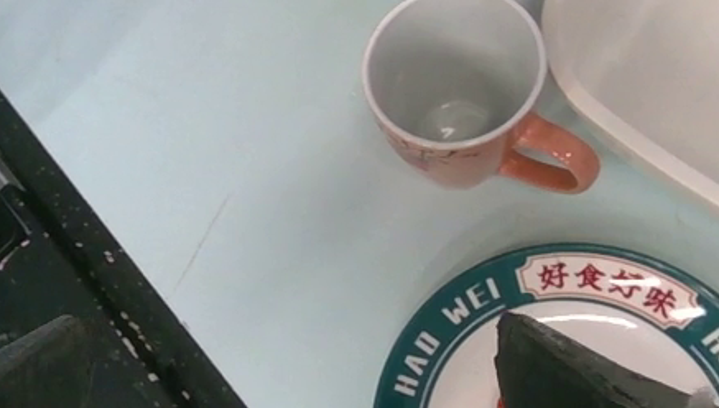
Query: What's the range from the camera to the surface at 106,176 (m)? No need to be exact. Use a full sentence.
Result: Relative to the camera, the surface at 106,176 sits at a depth of 0.46 meters.
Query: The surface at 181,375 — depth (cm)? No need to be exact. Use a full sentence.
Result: From the viewpoint of this photo, the surface at 181,375 is 42 centimeters away.
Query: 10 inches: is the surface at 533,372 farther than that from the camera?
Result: No.
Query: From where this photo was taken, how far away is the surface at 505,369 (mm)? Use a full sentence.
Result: From the viewpoint of this photo, the surface at 505,369 is 147 millimeters away.
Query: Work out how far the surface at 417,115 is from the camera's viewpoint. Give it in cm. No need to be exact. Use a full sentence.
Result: In this image, the depth of the surface at 417,115 is roughly 41 centimeters.
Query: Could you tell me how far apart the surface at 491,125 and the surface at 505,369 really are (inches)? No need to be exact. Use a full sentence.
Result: The real-world distance between the surface at 491,125 and the surface at 505,369 is approximately 11 inches.
